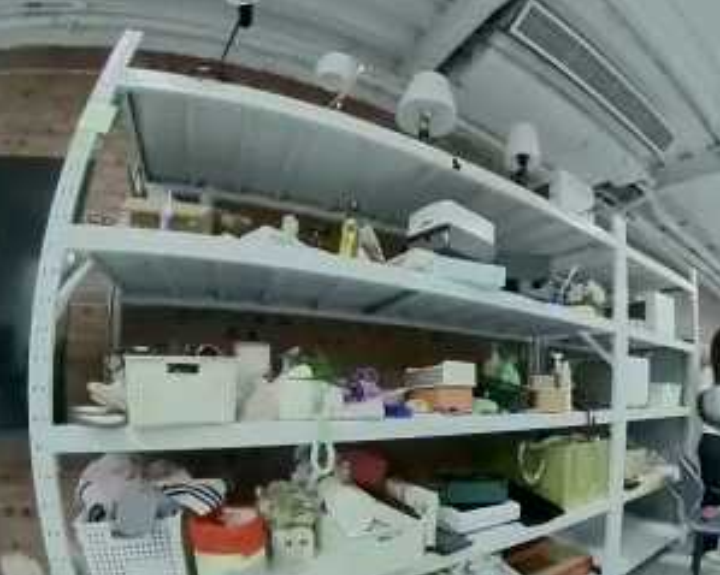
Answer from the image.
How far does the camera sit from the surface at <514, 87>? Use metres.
That's 1.62 m.
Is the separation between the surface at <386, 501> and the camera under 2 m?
Yes.
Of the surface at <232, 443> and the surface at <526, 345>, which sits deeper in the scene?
Probably the surface at <526, 345>.
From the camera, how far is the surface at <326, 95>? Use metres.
Close to 1.84 m.
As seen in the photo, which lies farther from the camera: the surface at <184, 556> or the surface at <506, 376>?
The surface at <506, 376>, I'd say.
